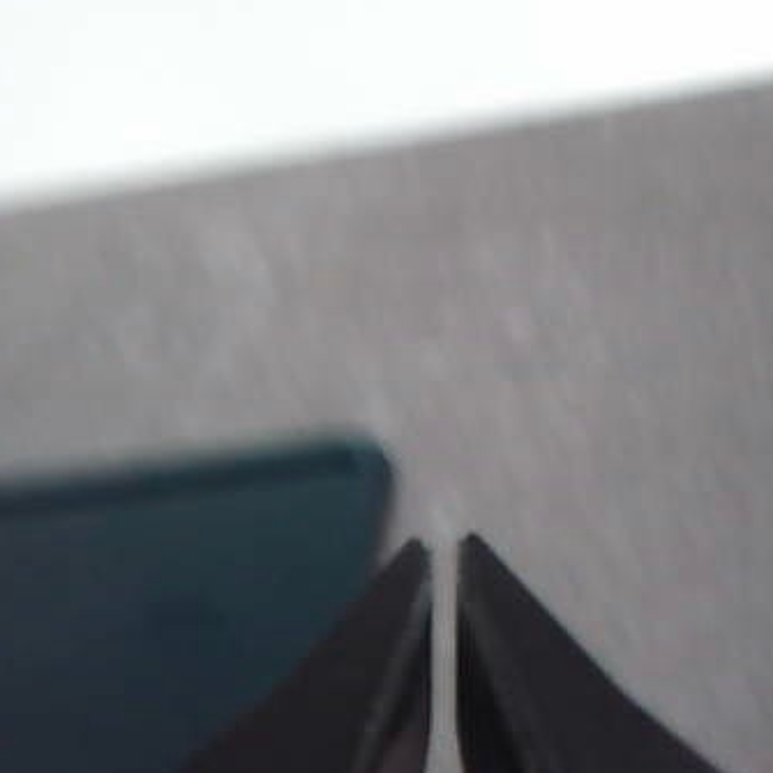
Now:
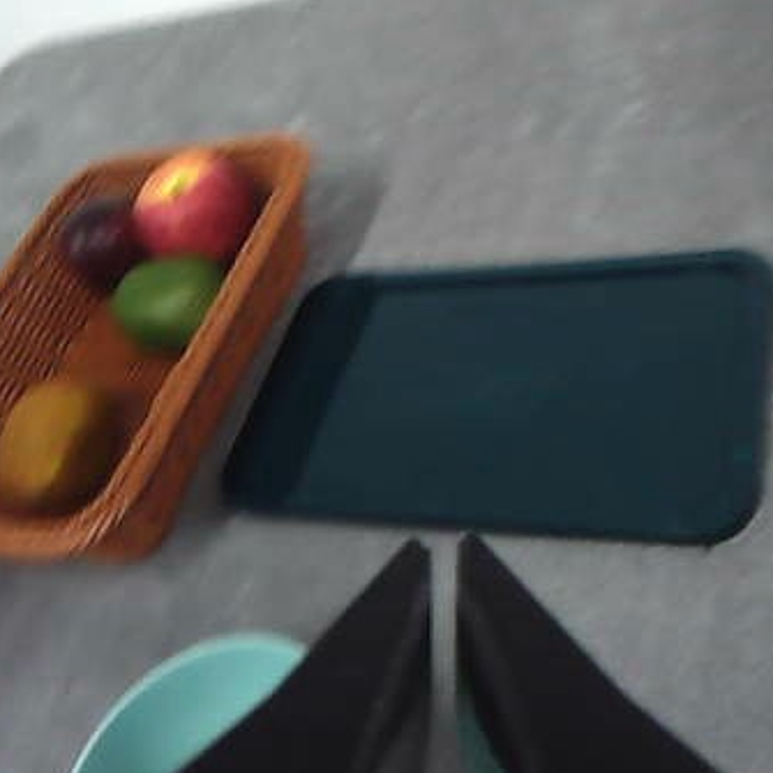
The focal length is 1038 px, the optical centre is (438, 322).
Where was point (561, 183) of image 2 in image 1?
[169, 383]
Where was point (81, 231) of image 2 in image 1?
out of view
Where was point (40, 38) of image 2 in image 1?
out of view
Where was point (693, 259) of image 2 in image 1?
[302, 448]
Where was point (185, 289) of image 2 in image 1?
out of view
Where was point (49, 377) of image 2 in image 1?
out of view
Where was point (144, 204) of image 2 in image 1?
out of view
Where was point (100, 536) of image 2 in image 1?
out of view
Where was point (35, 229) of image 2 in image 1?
out of view
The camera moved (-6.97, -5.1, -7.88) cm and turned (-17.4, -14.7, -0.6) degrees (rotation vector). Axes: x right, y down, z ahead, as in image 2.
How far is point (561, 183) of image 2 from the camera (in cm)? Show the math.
In image 1: (169, 383)
Lens distortion: small
Without the rotation = (169, 383) rotated by (17.4, 14.7, 0.6) degrees = (440, 63)
Disparity in x = 440 - 561 = -121 px
Pixels from centre = 440 - 438 = 2 px
Depth = (focal length * move right - pixels from centre * move ahead) / disparity = (1038 * (-6.97) - 2 * (-7.88)) / (-121) = (-7234.86 - (-15.76)) / (-121) = -7219.1 / (-121) = 59.7 cm
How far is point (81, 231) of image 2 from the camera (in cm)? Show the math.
In image 1: out of view, so can't triangulate
Estimated depth ≈ 62.4 cm
